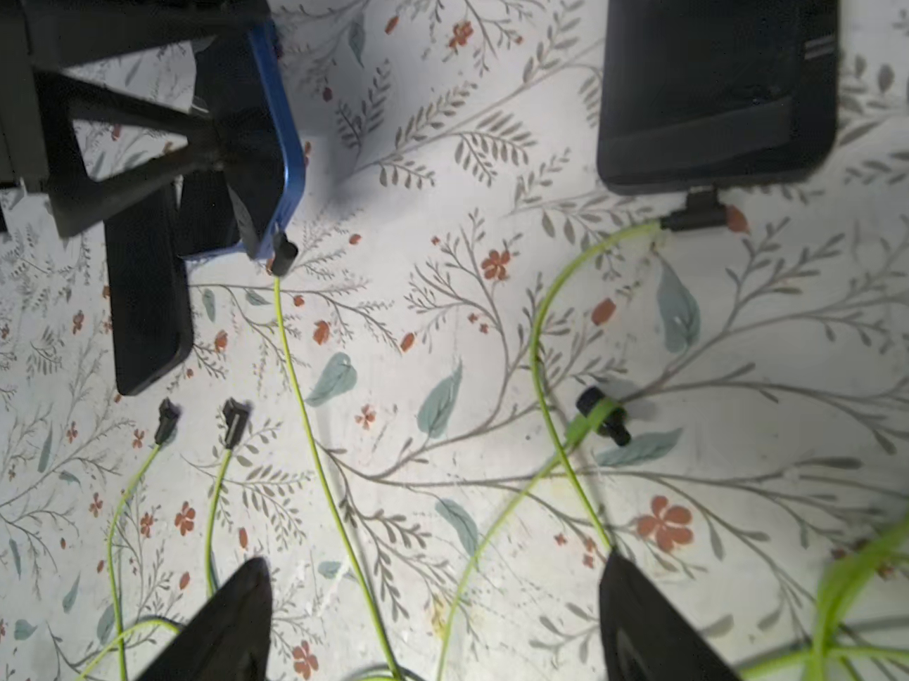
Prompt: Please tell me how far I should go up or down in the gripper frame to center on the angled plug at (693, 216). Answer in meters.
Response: Shift 0.05 m up.

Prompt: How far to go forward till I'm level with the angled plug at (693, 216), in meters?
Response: 0.09 m in the pointing direction.

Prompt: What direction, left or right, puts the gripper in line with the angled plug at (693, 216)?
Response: My answer: right.

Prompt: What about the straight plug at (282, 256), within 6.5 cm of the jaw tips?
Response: No

